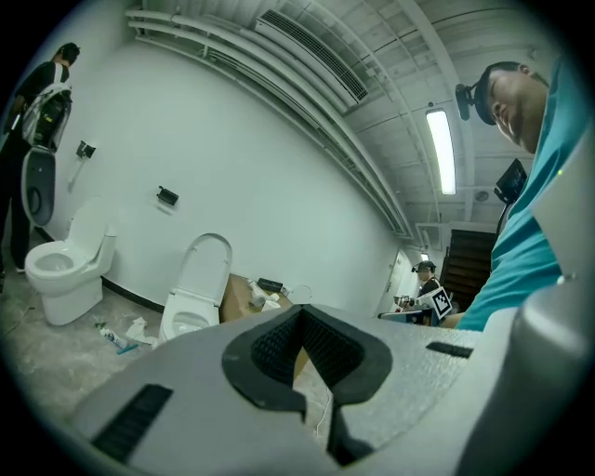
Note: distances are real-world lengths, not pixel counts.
Give me the direct distance from the spot at pixel (193,183) to the spot at pixel (297,231).
Estimated: 1.20 meters.
So how far away from us is the spot at pixel (379,117) in this picture?
Its depth is about 1.23 meters.
Which is the far one, the spot at pixel (376,252) or the spot at pixel (180,226)?
The more distant is the spot at pixel (376,252).
Please tell me the depth of the spot at pixel (273,159) as seen from the camera.
The spot at pixel (273,159) sits about 1.41 meters away.
What is the depth value of the spot at pixel (338,140)?
That's 1.45 meters.
distance from the spot at pixel (338,140) to the spot at pixel (180,226)?
About 1.89 meters, straight-line.
